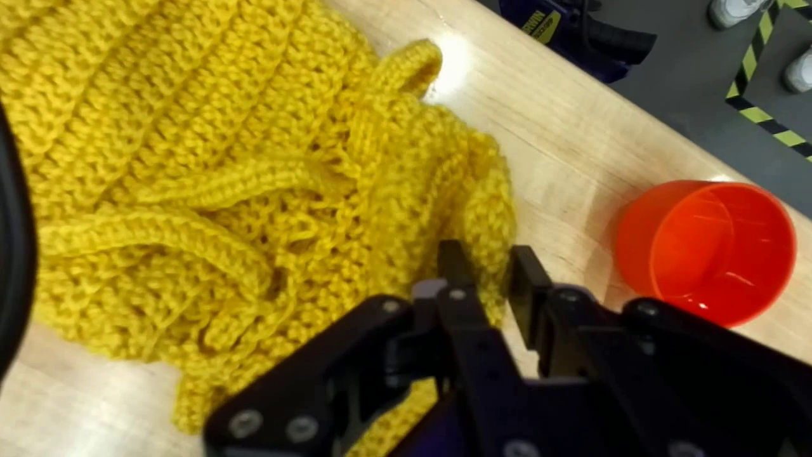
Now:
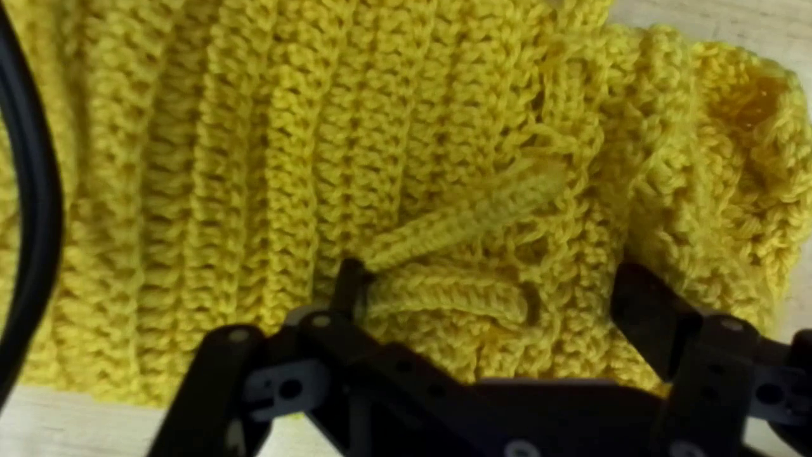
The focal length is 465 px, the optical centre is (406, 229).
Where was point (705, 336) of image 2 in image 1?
on the gripper
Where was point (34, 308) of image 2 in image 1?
out of view
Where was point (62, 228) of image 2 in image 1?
out of view
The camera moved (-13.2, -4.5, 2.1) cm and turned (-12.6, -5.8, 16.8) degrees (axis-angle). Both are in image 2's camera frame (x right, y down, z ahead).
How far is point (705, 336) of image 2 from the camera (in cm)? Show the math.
In image 1: it moves with the camera, so can't triangulate
Estimated depth ≈ 11.0 cm
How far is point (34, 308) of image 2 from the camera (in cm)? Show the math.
In image 1: out of view, so can't triangulate
Estimated depth ≈ 12.2 cm
